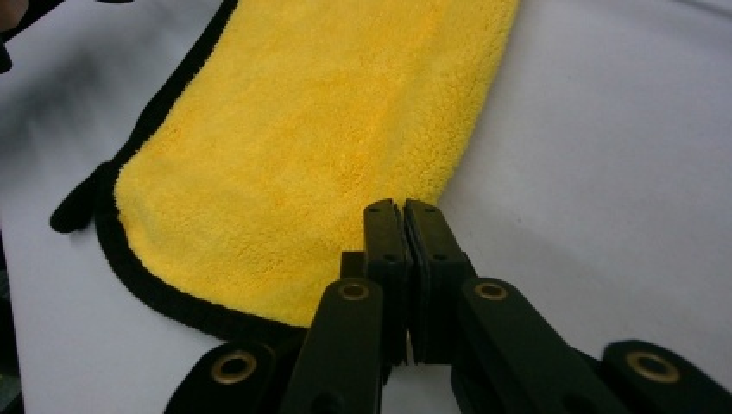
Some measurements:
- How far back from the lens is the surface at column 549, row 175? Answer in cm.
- 12.3 cm
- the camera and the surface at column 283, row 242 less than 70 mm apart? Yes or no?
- no
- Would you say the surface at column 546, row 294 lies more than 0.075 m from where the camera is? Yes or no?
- yes
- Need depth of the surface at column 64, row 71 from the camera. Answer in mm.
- 259 mm
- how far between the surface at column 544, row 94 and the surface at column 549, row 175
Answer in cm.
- 3.5 cm
